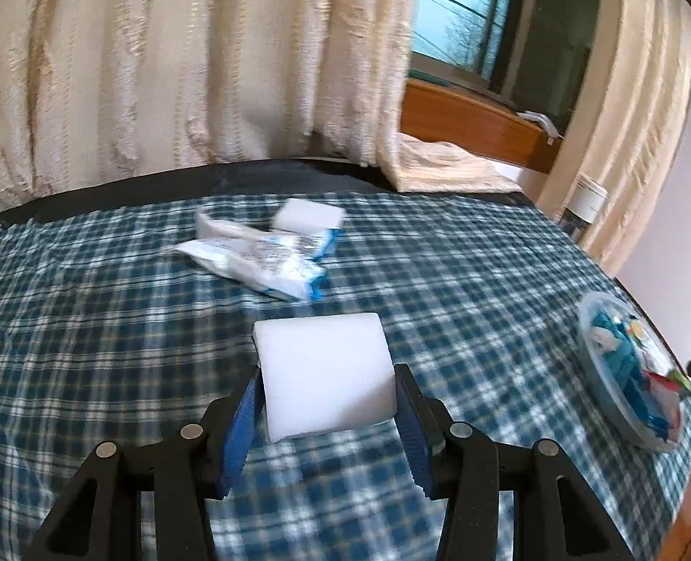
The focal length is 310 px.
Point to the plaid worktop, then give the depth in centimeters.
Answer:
(77, 365), 14.7 centimeters

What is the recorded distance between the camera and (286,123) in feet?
1.152

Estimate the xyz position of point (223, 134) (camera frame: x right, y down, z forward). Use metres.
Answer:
(-0.159, -0.197, 0.352)

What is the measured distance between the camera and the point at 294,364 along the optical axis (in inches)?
4.15

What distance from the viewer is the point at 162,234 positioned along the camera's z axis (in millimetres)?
269

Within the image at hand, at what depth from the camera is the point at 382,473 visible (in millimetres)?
148

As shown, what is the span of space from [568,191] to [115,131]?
34.58 inches

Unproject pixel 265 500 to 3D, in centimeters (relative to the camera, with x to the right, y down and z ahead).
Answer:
(-4.0, 11.3, 12.4)

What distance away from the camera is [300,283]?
206mm

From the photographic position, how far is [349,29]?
24.2 centimetres

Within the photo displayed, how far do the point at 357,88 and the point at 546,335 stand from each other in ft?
1.082

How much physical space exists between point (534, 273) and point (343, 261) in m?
0.259

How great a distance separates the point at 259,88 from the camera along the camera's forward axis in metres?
0.300

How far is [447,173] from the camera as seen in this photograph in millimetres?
477

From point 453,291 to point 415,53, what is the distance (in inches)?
21.34

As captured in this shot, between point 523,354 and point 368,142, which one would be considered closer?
point 523,354

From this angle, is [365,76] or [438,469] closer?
[438,469]

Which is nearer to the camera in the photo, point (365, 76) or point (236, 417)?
point (236, 417)
